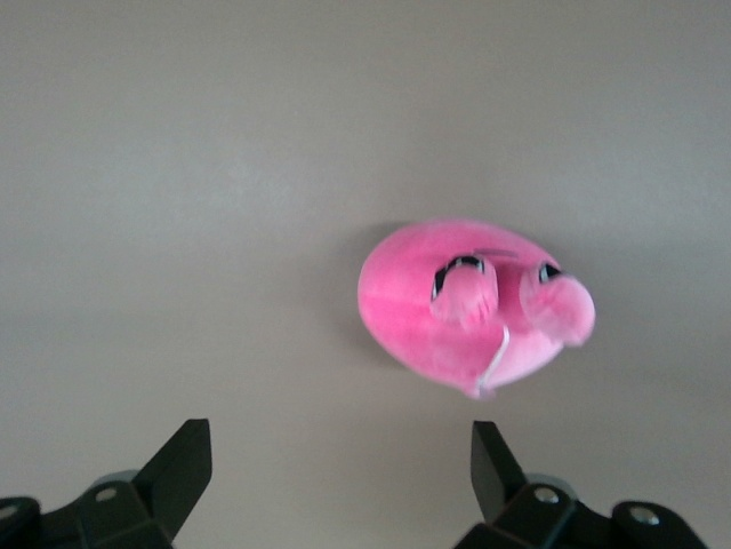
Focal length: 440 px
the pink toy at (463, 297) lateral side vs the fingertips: Right
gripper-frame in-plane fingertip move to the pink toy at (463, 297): Right 7.1 cm, up 4.0 cm
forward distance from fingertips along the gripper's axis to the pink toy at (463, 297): 12.5 cm
